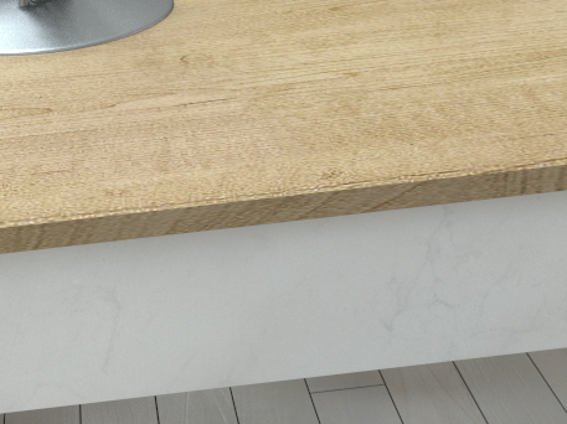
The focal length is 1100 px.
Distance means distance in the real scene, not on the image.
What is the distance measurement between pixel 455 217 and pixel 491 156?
6cm

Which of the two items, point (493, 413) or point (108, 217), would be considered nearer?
point (108, 217)

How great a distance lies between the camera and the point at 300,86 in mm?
930

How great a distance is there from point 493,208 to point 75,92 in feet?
1.19

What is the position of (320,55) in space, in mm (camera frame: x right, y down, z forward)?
(32, -139, 997)

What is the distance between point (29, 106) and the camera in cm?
92

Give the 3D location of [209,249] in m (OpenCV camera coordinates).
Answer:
(-0.05, 0.03, 0.81)

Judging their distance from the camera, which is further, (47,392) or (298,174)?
(47,392)

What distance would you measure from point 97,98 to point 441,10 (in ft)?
1.20

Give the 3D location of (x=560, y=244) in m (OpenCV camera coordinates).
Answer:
(0.21, 0.03, 0.86)

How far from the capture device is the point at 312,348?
865mm

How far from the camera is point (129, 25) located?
3.57 feet

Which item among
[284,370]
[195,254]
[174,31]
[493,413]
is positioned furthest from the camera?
[493,413]

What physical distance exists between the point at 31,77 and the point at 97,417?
97 cm

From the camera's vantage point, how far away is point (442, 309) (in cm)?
87

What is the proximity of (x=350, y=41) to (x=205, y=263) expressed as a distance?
0.31m

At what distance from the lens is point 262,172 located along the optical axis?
2.55 ft

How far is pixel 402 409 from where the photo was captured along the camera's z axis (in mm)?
1834

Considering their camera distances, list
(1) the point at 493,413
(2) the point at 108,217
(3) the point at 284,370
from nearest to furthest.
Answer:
(2) the point at 108,217
(3) the point at 284,370
(1) the point at 493,413

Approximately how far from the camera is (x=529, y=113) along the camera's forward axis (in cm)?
86

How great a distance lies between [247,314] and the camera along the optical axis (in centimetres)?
84

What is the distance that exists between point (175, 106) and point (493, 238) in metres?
0.27

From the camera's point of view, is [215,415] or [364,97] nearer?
[364,97]
